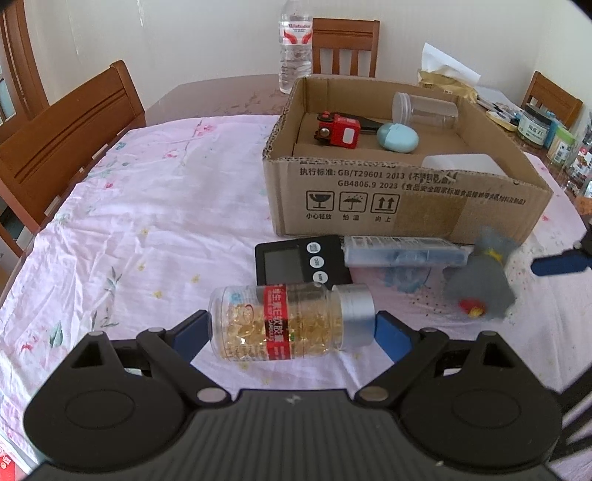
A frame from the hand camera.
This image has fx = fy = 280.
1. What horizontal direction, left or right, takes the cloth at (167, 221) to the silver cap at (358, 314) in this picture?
right
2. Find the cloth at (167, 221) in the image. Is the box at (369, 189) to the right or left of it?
right
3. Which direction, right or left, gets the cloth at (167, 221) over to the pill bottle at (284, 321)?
right
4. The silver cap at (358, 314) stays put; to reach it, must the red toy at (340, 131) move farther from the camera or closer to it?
closer
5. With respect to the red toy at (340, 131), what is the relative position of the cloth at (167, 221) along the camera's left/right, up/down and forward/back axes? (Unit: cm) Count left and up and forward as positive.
[17.1, -10.1, -3.1]
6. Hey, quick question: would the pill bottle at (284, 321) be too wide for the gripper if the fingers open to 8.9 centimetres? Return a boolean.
false
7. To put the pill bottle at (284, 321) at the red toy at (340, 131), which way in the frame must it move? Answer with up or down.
up
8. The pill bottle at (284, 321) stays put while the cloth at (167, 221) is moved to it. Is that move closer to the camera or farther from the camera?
closer
